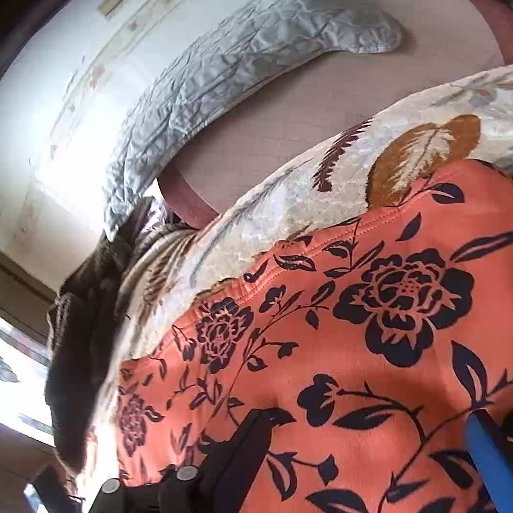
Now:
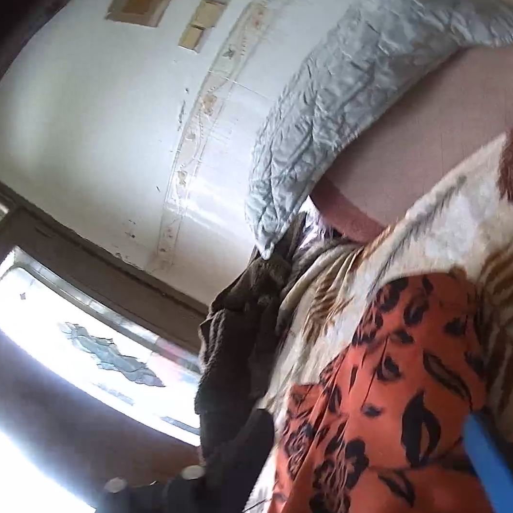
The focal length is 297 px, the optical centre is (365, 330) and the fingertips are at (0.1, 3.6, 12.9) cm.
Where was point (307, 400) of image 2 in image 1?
[134, 374]
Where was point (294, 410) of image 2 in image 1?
[123, 385]
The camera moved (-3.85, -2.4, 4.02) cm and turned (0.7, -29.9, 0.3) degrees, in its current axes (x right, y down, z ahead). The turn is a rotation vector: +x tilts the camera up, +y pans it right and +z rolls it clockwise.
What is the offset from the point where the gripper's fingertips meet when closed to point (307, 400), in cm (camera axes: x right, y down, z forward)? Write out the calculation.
Same point in image 1: (134, 374)
Lens distortion: too large to triangulate
Depth: about 35.0 cm
Right of the camera: about -7.1 cm
Down from the camera: about 8.5 cm
Offset = (right, down, depth) - fingertips = (-7.1, 8.5, 35.0) - (0.1, 3.6, 12.9) = (-7.2, 4.9, 22.1) cm
Is that point where the fingertips would close? no
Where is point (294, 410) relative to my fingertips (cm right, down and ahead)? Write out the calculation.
Same point in image 1: (123, 385)
Lens distortion: too large to triangulate
Depth: about 35.3 cm
Right of the camera: about -8.9 cm
Down from the camera: about 9.9 cm
Offset = (right, down, depth) - fingertips = (-8.9, 9.9, 35.3) - (0.1, 3.6, 12.9) = (-9.0, 6.3, 22.4) cm
Is that point where the fingertips would close? no
